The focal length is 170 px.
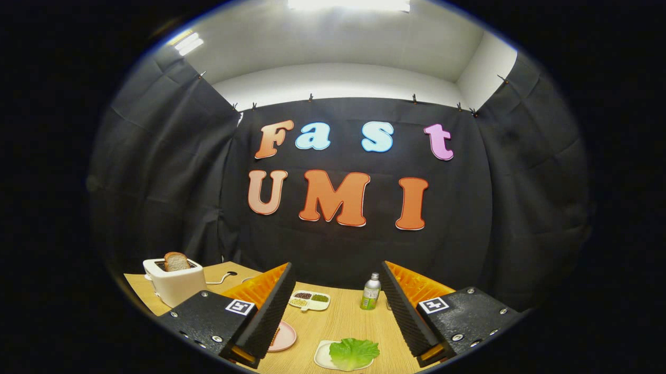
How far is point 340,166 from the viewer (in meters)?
0.994

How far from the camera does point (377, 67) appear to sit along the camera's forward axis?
160.7cm

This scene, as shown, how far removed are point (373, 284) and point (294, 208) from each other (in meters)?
0.647

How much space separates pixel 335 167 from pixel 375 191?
11.21 inches

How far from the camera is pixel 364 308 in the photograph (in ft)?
1.596

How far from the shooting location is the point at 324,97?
1.435 meters

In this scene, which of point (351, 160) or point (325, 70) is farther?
point (325, 70)

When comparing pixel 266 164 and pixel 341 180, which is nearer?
pixel 341 180

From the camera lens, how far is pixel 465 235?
727mm

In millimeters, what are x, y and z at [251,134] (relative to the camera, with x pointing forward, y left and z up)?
(1280, 681, 509)

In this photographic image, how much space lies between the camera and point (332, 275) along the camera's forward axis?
0.816m

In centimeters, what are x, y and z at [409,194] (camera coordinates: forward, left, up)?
(86.8, -41.1, -4.4)

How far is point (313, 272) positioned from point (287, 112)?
4.357ft

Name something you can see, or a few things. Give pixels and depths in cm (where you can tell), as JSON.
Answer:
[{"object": "bottle", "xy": [371, 293], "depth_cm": 48.8}, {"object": "tabletop", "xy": [339, 321], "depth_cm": 40.3}, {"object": "white tray", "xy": [322, 356]}]

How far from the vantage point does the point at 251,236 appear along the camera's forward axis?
1.027 metres

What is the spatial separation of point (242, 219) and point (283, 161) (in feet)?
1.811

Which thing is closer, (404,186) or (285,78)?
(404,186)

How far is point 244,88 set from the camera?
177.0 centimetres
